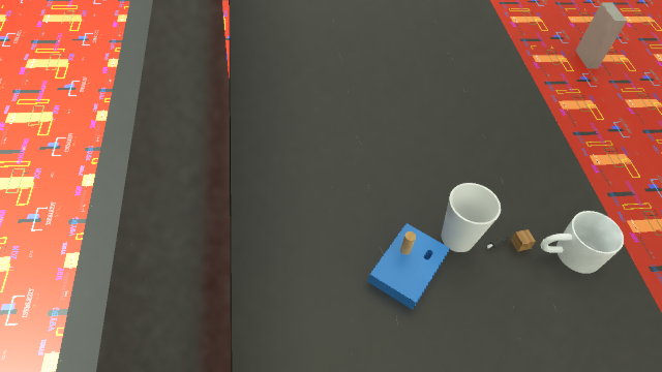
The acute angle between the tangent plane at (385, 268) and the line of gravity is 90°.
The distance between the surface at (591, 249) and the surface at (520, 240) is 10.1 centimetres.
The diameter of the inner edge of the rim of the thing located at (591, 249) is 7.4 centimetres.
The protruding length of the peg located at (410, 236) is 4.0 centimetres.
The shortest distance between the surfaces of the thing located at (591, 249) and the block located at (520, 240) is 1.0 centimetres.
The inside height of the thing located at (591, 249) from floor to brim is 6.3 centimetres.
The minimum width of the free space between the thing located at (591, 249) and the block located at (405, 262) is 14.4 centimetres.
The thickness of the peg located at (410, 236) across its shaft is 1.6 centimetres.
